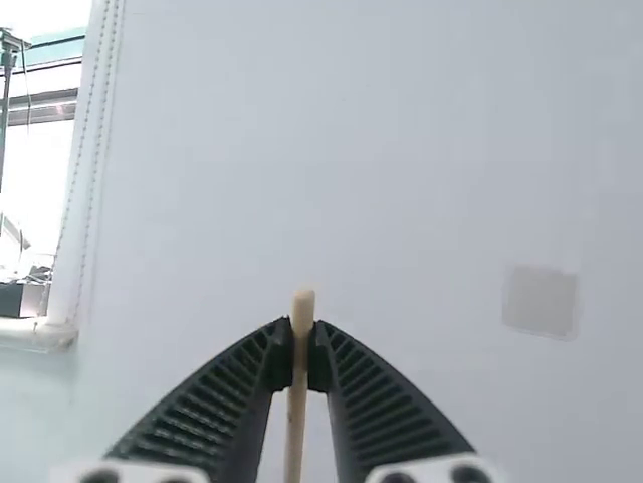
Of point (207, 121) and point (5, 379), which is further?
point (5, 379)

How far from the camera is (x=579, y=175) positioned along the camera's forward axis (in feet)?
1.256

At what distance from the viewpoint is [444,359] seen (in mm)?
417

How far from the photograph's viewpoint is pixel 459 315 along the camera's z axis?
16.31 inches

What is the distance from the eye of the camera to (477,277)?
1.341 feet

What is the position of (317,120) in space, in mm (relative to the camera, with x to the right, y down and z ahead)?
(-15, -128, 475)

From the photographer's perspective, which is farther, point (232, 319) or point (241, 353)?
point (232, 319)

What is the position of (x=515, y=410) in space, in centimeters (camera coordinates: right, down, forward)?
(15.8, 14.4, 39.3)

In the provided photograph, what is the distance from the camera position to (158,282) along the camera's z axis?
1.722 feet

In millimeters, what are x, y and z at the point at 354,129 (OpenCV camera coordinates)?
(22, -115, 460)

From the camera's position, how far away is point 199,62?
1.735 feet

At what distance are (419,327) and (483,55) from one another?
26.0cm

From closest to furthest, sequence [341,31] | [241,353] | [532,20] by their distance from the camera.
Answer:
[241,353] → [532,20] → [341,31]

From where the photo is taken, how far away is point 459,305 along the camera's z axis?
0.414m

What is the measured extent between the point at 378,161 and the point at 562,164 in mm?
163

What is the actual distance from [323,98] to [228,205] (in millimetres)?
155

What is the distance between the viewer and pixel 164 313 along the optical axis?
521mm

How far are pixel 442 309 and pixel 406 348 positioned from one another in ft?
0.168

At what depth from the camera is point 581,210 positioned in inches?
14.94

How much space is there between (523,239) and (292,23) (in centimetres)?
33.1

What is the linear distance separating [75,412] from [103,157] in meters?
0.312

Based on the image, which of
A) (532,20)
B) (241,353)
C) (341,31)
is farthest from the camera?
(341,31)

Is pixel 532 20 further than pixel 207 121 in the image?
No
